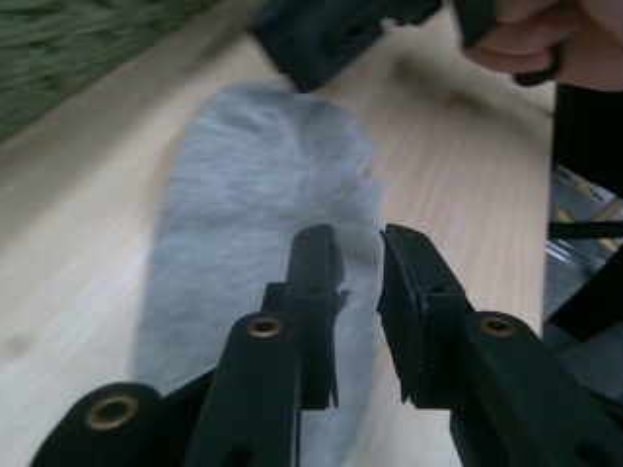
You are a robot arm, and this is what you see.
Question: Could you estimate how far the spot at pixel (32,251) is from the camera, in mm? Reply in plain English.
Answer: It's 120 millimeters away.

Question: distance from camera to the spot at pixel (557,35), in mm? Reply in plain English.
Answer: I'd say 180 millimeters.

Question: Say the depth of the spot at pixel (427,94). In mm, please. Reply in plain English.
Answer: Its depth is about 237 millimeters.

